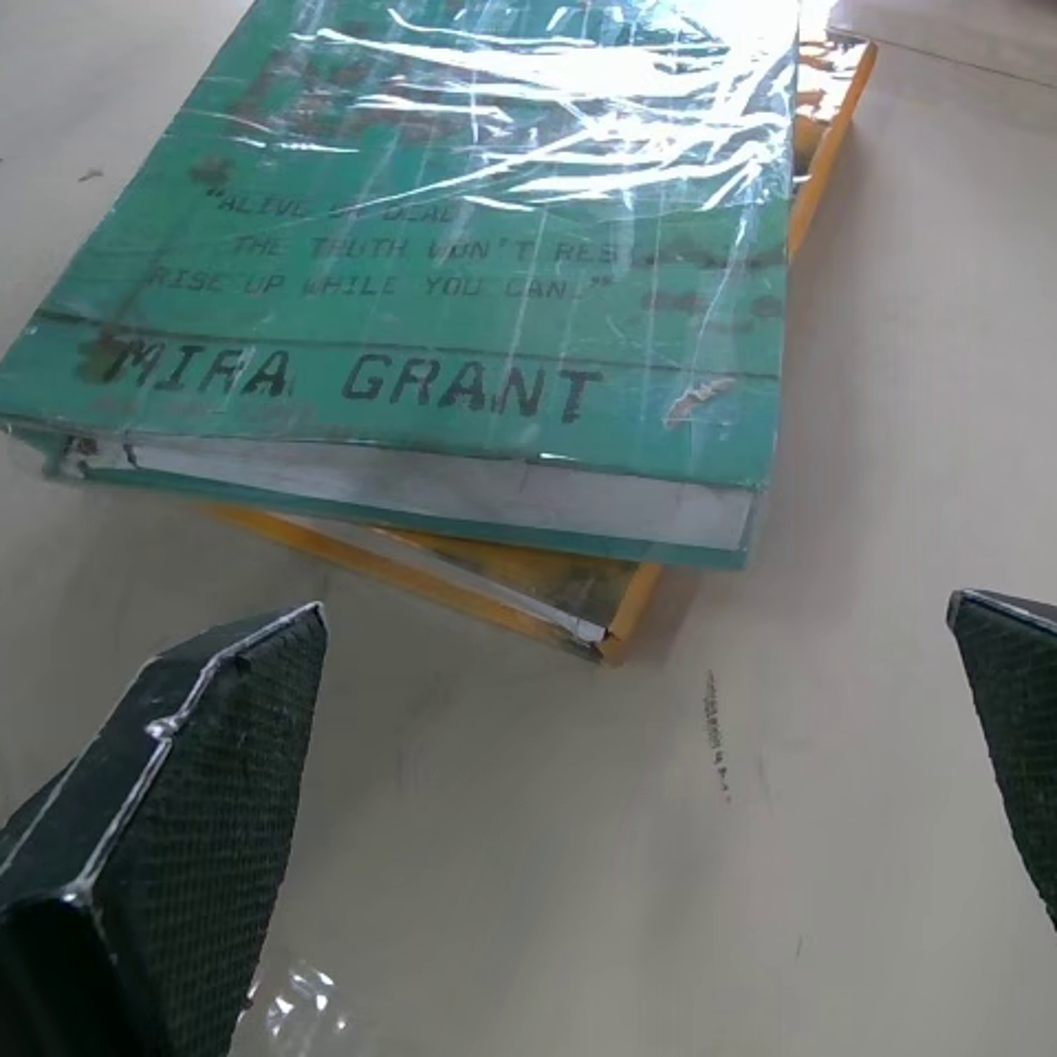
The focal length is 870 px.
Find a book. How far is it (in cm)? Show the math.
Location: (441, 265)
Endpoints: (92, 235), (784, 285)
Apparent size = sqrt((784 - 92)^2 + (285 - 235)^2) = 694 px
Actual size: about 16.6 cm
Depth = focal length * actual size / apparent size = 870 * 16.6 / 694 = 20.8 cm
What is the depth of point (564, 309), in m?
0.189
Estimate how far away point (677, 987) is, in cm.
15.6
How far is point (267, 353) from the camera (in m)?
0.189
